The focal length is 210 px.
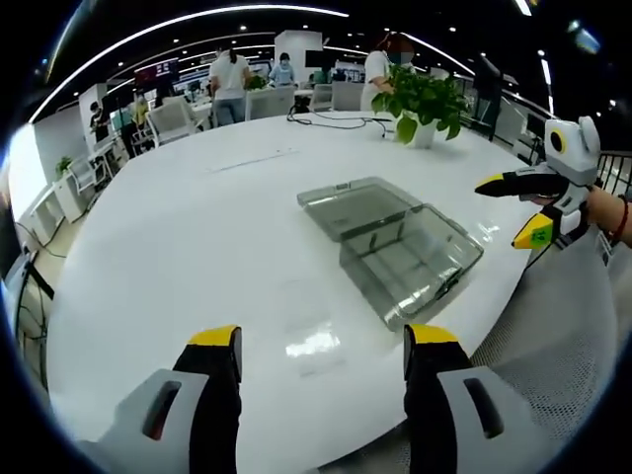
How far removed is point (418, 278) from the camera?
0.238 meters

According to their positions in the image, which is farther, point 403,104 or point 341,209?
point 403,104

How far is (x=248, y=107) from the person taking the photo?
1.350m

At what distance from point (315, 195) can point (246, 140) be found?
48.3cm

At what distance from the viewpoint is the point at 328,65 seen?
2.869 m

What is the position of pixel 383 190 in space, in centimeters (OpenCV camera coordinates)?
(10.8, -7.9, 34.2)

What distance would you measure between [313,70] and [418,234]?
4505 millimetres

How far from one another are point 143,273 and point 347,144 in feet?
2.002

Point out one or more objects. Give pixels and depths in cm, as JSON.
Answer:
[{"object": "white table", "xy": [311, 341], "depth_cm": 18.4}]

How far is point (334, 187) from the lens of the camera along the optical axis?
0.337 meters

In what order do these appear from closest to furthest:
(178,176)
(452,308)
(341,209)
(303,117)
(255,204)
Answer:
(452,308) < (341,209) < (255,204) < (178,176) < (303,117)

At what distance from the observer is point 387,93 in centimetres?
57.3

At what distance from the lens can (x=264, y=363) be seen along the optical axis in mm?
164

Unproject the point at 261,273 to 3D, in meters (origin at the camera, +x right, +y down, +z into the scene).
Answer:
(-0.072, 0.045, 0.243)

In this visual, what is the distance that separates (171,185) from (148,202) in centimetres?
8.0

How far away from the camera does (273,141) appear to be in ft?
2.010

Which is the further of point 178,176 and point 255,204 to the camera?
point 178,176

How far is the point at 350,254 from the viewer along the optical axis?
21.3 cm
